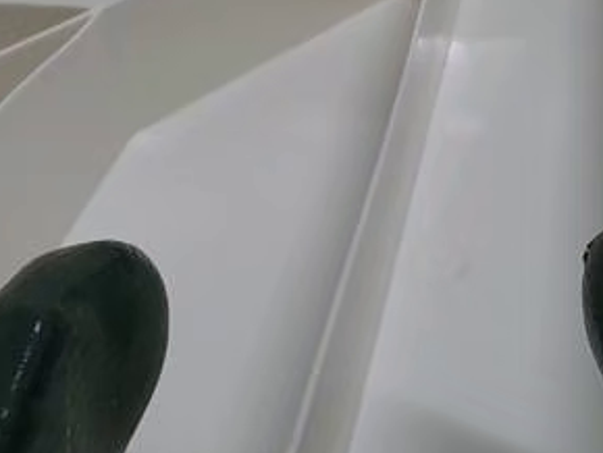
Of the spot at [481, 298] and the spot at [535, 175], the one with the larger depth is the spot at [535, 175].
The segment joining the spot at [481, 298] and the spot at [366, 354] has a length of 25 mm.
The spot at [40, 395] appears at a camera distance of 65 mm.
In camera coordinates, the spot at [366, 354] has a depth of 142 mm.
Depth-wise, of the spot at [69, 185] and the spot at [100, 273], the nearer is the spot at [100, 273].
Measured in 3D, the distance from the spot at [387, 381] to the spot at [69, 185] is 77 mm.
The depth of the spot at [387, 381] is 139 mm.
